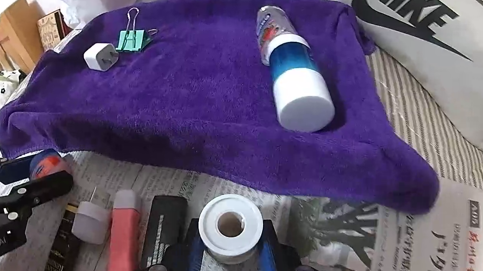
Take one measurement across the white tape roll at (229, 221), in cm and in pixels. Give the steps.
Real span ~ 2.7 cm
Edges: (200, 216), (258, 239)
Apparent span = sqrt((258 - 200)**2 + (239 - 216)**2) = 62 px
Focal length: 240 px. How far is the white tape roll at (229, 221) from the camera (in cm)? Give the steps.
Distance from the camera = focal length * real span / apparent span = 240 * 2.7 / 62 = 10.5 cm
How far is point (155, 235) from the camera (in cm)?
12.0
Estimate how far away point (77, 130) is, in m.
0.146
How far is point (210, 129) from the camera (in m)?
0.119
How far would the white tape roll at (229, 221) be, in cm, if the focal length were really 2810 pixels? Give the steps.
Distance from the camera = focal length * real span / apparent span = 2810 * 2.7 / 62 = 122.4 cm
